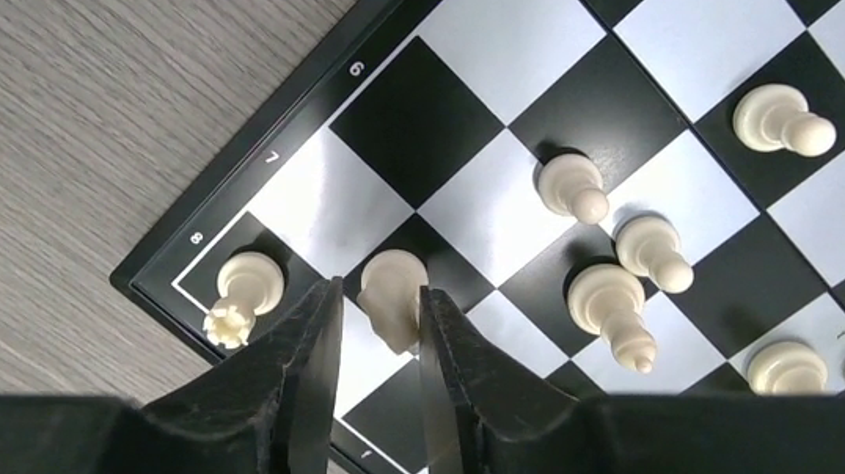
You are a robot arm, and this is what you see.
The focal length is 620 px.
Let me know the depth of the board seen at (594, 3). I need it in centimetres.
approx. 14.0 cm
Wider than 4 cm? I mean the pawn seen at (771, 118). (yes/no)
no
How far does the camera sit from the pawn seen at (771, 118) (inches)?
approx. 5.5 in
